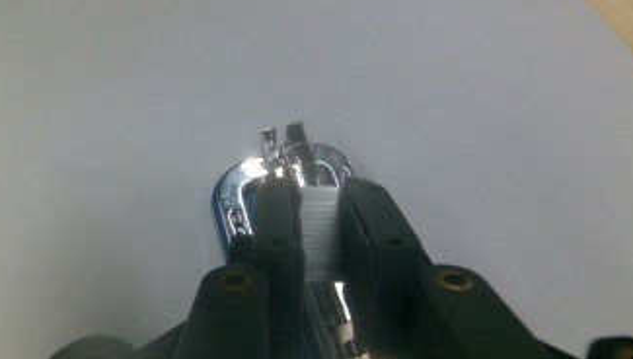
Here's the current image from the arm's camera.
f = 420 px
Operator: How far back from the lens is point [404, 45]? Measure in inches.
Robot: ~8.5in
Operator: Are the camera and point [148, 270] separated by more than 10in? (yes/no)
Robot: no
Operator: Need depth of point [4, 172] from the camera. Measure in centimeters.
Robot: ~16.6cm
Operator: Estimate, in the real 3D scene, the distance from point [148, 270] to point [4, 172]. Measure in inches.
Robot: ~3.1in
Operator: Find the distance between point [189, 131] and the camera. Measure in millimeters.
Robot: ~182mm
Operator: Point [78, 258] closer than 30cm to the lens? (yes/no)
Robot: yes
